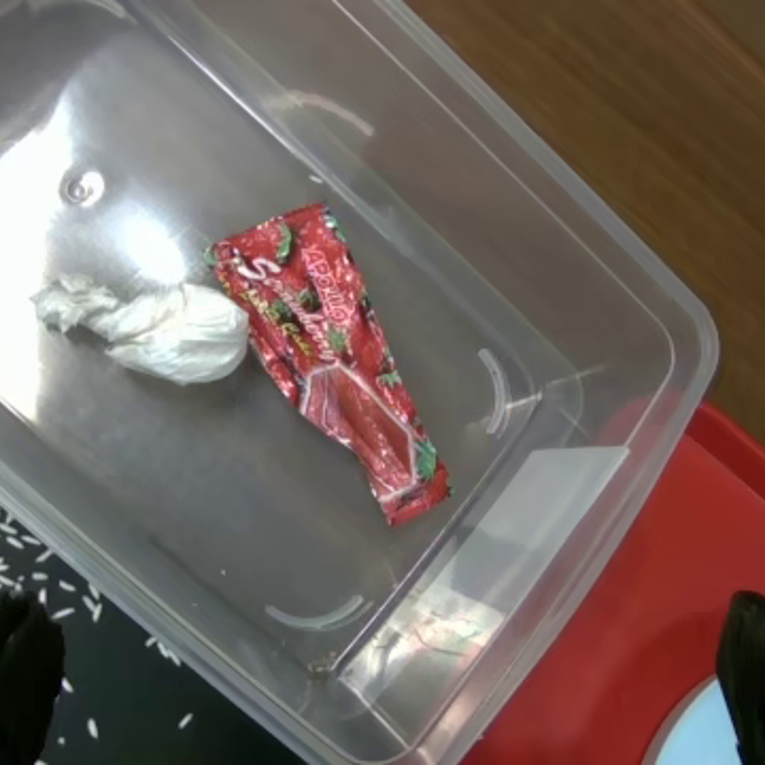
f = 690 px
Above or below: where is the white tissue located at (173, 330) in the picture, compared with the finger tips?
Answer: Above
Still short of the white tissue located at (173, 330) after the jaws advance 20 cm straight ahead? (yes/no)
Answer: No
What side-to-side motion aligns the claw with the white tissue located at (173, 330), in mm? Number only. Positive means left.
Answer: 77
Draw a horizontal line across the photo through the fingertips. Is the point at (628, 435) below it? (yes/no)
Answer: No
